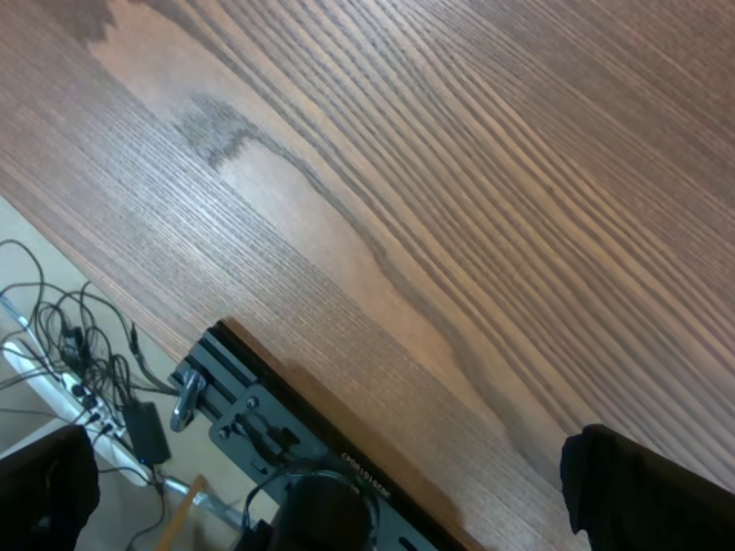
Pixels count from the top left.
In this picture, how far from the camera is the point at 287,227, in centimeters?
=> About 33.4 centimeters
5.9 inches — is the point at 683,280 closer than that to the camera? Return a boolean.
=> False
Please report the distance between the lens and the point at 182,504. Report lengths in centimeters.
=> About 155.2 centimeters
